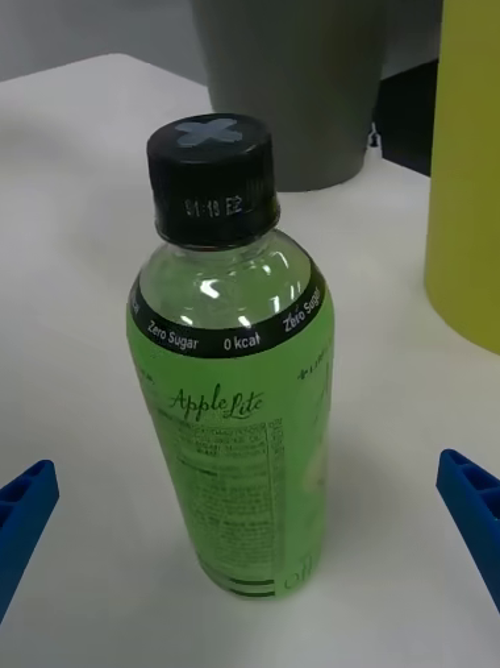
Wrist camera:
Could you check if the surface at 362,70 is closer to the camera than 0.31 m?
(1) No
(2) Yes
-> (1)
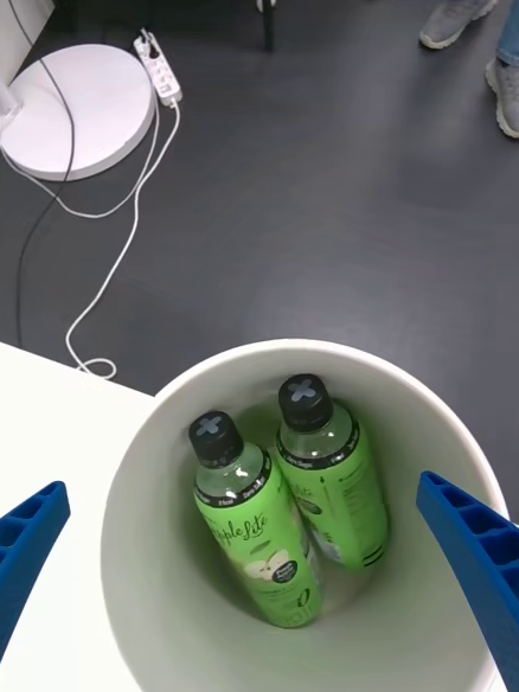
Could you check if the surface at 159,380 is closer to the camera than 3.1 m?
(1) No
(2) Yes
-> (2)
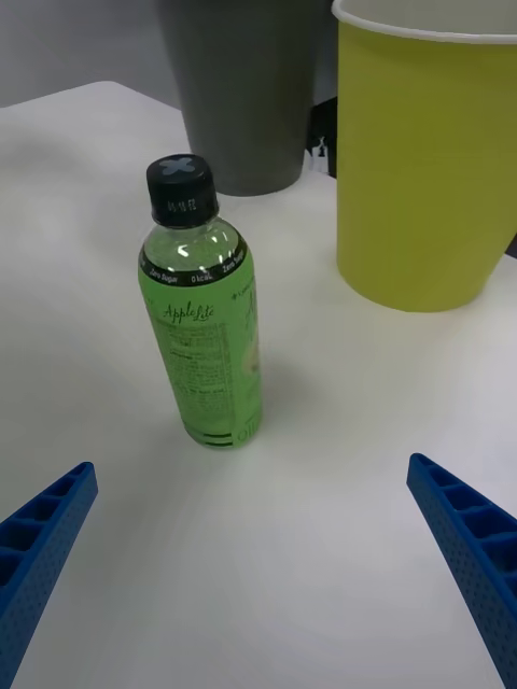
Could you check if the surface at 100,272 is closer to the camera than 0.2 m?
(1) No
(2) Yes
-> (1)
